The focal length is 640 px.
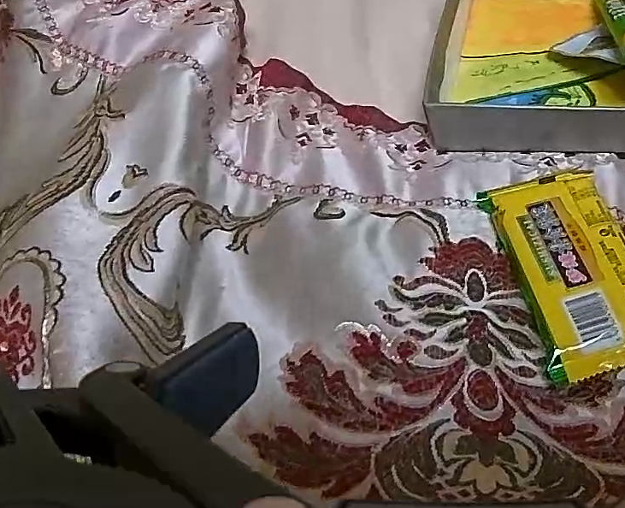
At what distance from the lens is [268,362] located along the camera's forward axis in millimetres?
250

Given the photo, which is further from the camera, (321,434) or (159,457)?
(321,434)

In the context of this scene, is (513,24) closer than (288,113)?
No

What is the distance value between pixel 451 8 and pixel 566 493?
0.309 meters

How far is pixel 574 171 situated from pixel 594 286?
7.5 cm

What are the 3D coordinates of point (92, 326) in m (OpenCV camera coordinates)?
(-0.078, 0.026, 0.213)

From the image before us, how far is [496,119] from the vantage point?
31.5 cm

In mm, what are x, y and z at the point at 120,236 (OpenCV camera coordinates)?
(-83, -6, 264)

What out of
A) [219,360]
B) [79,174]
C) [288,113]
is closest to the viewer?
[219,360]

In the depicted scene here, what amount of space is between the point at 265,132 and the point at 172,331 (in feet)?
0.471

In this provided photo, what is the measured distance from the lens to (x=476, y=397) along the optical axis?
0.224 metres

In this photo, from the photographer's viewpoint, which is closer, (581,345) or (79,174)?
(581,345)

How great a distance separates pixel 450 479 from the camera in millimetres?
202

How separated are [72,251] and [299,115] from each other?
0.559ft

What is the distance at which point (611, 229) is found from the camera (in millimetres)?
248

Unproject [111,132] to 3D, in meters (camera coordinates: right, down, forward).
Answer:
(-0.102, -0.057, 0.301)

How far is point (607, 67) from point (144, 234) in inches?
11.06

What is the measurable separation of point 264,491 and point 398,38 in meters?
0.385

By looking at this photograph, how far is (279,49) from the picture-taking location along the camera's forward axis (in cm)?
39.5

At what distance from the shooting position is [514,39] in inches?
15.11

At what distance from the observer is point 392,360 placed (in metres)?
0.243

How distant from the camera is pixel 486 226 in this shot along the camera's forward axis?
0.283 m

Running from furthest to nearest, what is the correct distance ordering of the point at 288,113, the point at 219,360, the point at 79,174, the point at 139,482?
the point at 288,113, the point at 79,174, the point at 219,360, the point at 139,482
